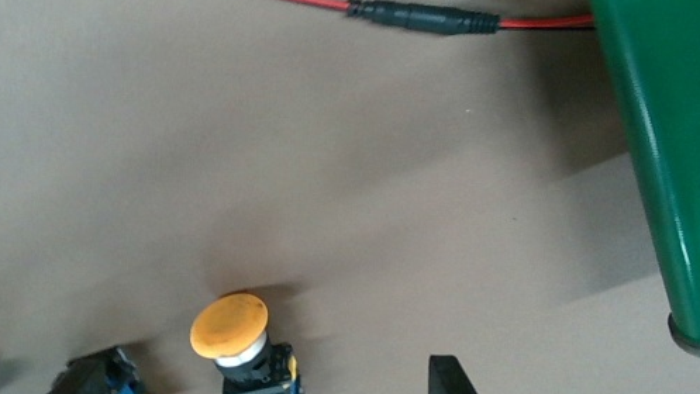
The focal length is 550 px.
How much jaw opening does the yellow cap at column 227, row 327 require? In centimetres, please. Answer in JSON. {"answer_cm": 3.8}
